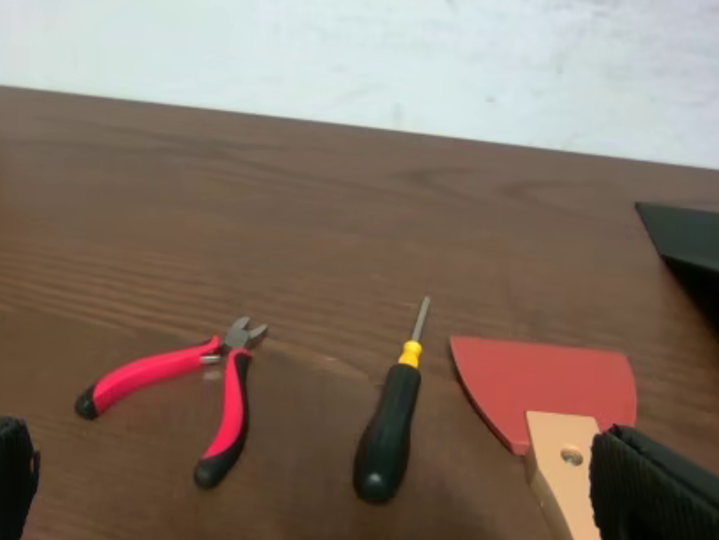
(1) how far is it the surface at (x=429, y=64) to the surface at (x=316, y=157)
(in inches) Answer in a sentence.
Solution: Between the surface at (x=429, y=64) and the surface at (x=316, y=157), the distance is 5.6 in.
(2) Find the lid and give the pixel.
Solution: I can't find the lid in this picture.
(3) How far away from the viewer does the red-bladed scraper sit in inches? Answer in a sentence.
Solution: The depth of the red-bladed scraper is 12.0 in.
(4) Which has the lower depth value, the surface at (x=367, y=122) or the surface at (x=459, y=396)? Answer in a sentence.
Solution: When the surface at (x=367, y=122) and the surface at (x=459, y=396) are compared by distance to the camera, the closer is the surface at (x=459, y=396).
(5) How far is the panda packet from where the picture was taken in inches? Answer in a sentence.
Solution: The camera can't see the panda packet from here.
